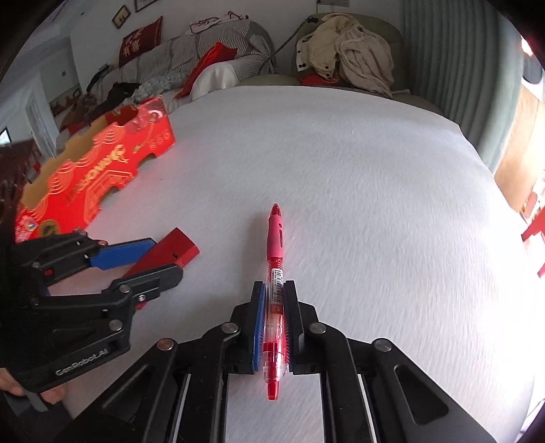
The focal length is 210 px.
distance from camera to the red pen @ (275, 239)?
14.5cm
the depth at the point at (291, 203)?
18.6cm
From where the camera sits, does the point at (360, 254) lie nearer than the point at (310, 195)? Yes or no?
yes
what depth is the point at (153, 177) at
24.2cm
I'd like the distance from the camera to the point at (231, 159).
24.3cm
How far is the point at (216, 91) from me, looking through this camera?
53.7cm
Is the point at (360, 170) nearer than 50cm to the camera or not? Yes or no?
yes
